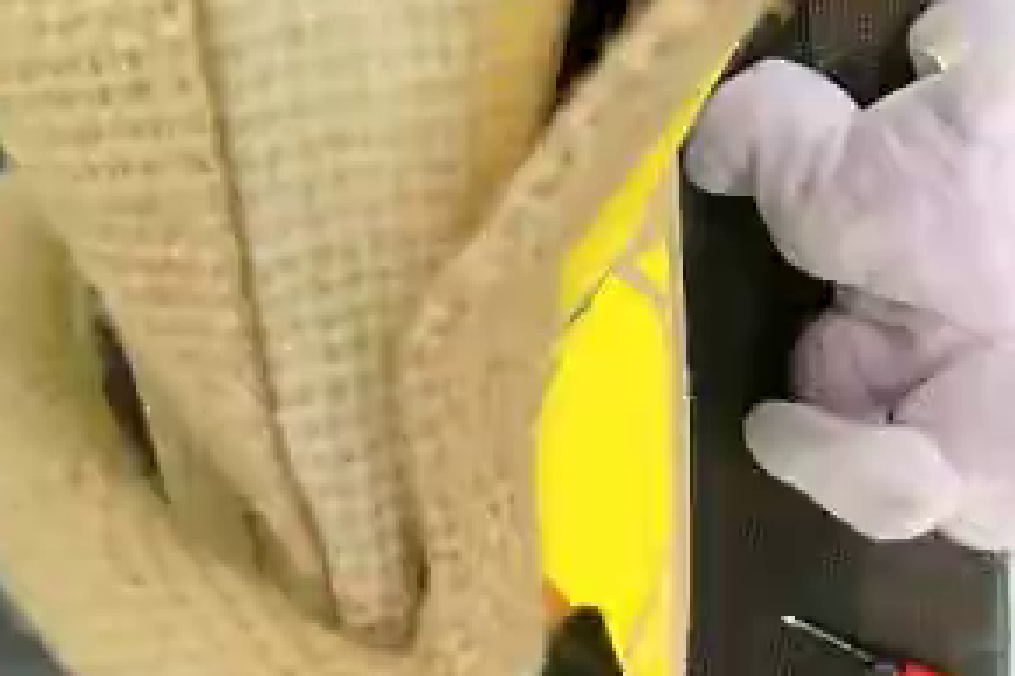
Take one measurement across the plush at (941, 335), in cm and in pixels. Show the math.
Actual size ≈ 23.4 cm
Opposite edges: (865, 105), (1010, 544)
Apparent size = √((1010 - 865)² + (544 - 105)²) = 462 px
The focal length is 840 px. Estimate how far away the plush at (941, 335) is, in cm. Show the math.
Depth = focal length × actual size / apparent size = 840 × 23.4 / 462 = 42.5 cm
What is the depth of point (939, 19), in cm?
45.6
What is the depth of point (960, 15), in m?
0.45
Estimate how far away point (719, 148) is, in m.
0.47
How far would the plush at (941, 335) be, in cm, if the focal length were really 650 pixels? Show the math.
Depth = focal length × actual size / apparent size = 650 × 23.4 / 462 = 32.9 cm
